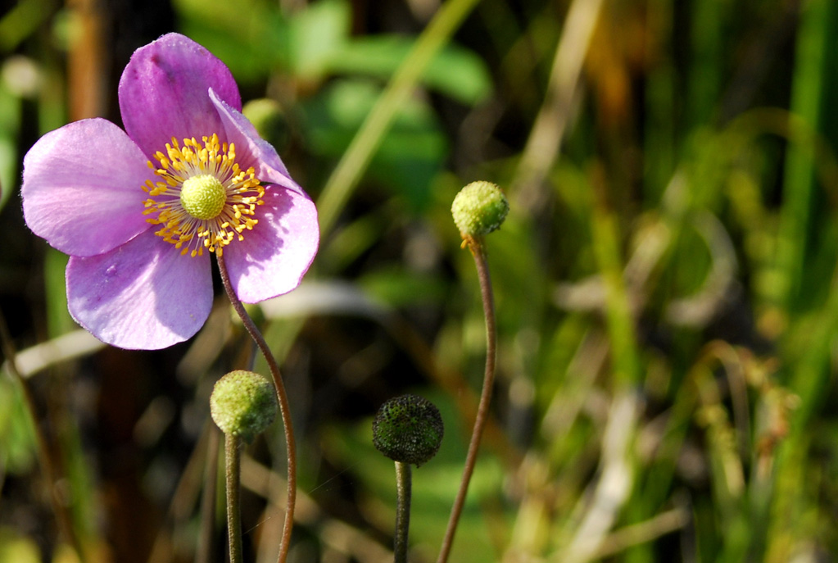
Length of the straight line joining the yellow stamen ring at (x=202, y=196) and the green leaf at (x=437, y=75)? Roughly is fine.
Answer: In the real scene, the yellow stamen ring at (x=202, y=196) and the green leaf at (x=437, y=75) are separated by 13 centimetres, point to point.
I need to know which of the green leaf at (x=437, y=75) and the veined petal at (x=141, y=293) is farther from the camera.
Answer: Seen from the camera, of the green leaf at (x=437, y=75) and the veined petal at (x=141, y=293) the further one is the green leaf.
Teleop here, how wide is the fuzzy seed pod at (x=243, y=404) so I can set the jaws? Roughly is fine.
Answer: Width-wise, the fuzzy seed pod at (x=243, y=404) comes in at 1 centimetre.
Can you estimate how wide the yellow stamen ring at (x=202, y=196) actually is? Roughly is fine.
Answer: The real width of the yellow stamen ring at (x=202, y=196) is roughly 2 centimetres.
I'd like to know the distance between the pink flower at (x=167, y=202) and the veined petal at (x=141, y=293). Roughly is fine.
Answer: Measured point to point, the pink flower at (x=167, y=202) and the veined petal at (x=141, y=293) are 2 centimetres apart.
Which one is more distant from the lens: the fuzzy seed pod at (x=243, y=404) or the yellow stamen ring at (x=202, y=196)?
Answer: Measured from the camera, the farther of the fuzzy seed pod at (x=243, y=404) and the yellow stamen ring at (x=202, y=196) is the yellow stamen ring.
